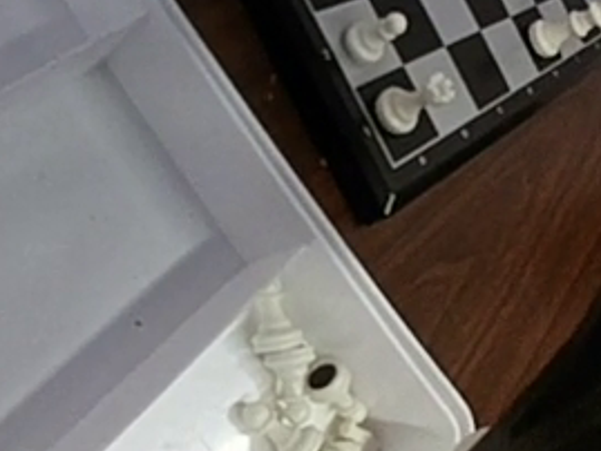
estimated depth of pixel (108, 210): 21.4 cm.
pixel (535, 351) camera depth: 32.3 cm.
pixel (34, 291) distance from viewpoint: 19.5 cm.
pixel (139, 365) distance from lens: 20.8 cm.
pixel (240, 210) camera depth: 22.6 cm.
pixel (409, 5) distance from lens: 30.1 cm.
